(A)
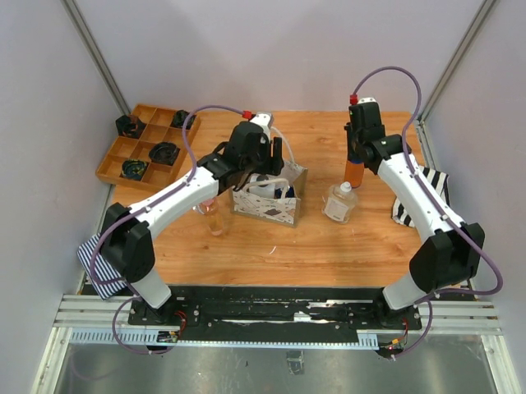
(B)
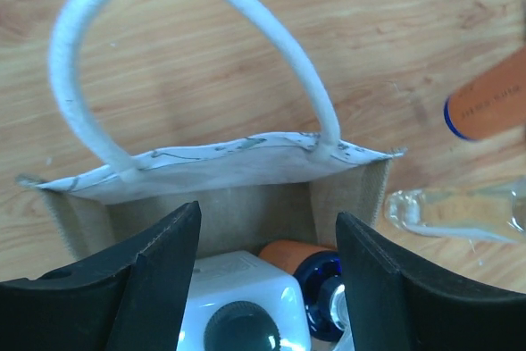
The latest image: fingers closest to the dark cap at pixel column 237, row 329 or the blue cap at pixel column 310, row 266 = dark cap
